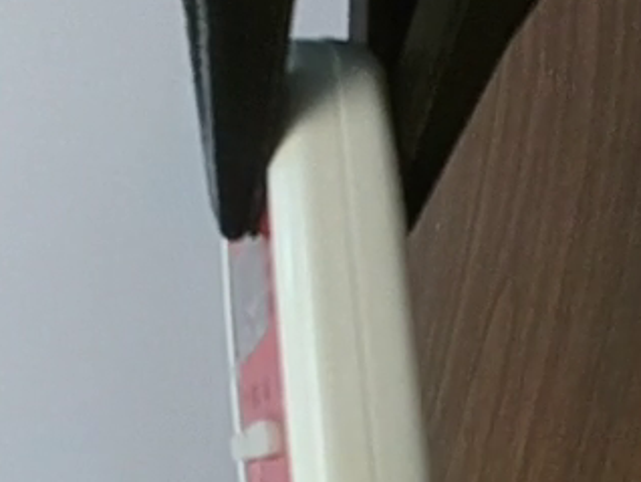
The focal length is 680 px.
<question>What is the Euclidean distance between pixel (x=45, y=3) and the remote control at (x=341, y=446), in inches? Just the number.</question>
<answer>22.7</answer>
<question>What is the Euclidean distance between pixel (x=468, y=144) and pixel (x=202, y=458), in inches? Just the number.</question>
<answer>14.7</answer>
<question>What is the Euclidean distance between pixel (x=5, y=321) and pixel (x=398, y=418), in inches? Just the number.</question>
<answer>21.7</answer>
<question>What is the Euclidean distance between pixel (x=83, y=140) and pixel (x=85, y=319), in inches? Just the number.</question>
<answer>6.0</answer>
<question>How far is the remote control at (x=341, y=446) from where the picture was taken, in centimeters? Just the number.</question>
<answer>6.8</answer>
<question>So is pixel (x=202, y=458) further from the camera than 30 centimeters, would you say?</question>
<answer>yes</answer>
